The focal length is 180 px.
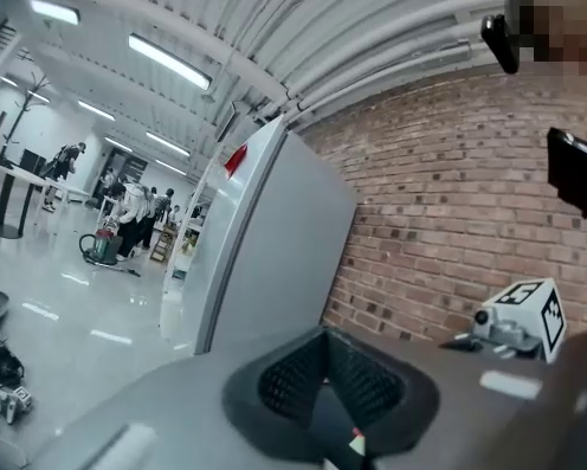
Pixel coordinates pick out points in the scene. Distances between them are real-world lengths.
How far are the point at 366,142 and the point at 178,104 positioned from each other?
11.829 feet

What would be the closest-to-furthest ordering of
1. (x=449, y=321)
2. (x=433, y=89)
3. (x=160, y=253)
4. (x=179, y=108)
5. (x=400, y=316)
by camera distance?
(x=449, y=321) → (x=400, y=316) → (x=433, y=89) → (x=179, y=108) → (x=160, y=253)

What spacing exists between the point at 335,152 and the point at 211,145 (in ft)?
12.308

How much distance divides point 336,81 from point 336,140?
52.5 centimetres

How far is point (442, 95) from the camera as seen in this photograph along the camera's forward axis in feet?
2.199

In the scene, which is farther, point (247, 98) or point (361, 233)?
point (247, 98)

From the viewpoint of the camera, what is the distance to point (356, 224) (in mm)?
871

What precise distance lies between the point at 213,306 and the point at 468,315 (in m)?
0.807

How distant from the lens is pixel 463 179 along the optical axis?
0.511m

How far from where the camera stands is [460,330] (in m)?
0.378

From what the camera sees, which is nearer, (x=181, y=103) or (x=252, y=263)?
(x=252, y=263)

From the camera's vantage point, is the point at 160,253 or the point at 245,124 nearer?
the point at 245,124

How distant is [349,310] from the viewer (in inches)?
28.72

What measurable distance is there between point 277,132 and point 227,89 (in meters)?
2.551

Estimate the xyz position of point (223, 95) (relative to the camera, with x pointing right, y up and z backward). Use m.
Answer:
(-1.140, 2.123, -2.315)

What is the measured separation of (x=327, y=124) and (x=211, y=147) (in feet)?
11.468

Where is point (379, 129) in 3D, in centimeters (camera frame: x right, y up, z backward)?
(53.6, 69.2, -97.9)

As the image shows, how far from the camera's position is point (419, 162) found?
69.1 centimetres

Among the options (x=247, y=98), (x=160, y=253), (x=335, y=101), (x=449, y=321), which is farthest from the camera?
(x=160, y=253)

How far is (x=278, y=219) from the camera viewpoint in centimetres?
62.8

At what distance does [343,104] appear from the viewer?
4.755 ft

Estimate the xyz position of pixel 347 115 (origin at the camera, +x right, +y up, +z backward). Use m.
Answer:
(0.438, 1.045, -1.340)

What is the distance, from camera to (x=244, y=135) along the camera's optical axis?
2596 millimetres
